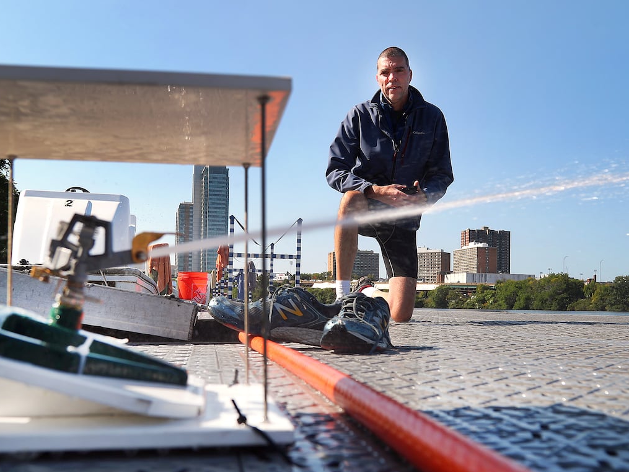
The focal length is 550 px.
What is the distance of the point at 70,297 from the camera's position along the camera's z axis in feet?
5.08

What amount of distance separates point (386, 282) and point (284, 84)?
549 centimetres

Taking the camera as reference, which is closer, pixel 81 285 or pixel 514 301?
pixel 81 285

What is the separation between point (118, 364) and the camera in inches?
54.8

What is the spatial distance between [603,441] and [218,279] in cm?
1378

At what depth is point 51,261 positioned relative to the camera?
1.62 metres

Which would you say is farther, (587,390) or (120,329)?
(120,329)

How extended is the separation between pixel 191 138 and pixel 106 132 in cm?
28

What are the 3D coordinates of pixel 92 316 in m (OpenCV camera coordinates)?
(-2.15, 0.77, 5.46)

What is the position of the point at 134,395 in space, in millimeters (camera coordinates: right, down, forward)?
(-415, 368, 1295)

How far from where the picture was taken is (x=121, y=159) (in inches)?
89.7

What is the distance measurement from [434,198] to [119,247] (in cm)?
558

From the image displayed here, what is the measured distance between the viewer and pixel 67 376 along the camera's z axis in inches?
50.4

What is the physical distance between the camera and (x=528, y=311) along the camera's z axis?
480 inches

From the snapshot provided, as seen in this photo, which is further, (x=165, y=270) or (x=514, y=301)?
(x=514, y=301)

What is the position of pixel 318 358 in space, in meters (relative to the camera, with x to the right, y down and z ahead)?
(0.03, 0.66, 2.94)

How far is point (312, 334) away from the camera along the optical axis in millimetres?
3776

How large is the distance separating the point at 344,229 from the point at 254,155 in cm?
265

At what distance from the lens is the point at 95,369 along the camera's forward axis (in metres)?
1.37

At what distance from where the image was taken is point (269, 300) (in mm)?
4170

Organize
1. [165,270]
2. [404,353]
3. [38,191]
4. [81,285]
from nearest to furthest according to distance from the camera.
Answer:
[81,285] < [404,353] < [38,191] < [165,270]

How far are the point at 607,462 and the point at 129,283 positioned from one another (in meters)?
6.82

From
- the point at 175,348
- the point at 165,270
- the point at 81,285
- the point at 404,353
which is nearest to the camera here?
the point at 81,285
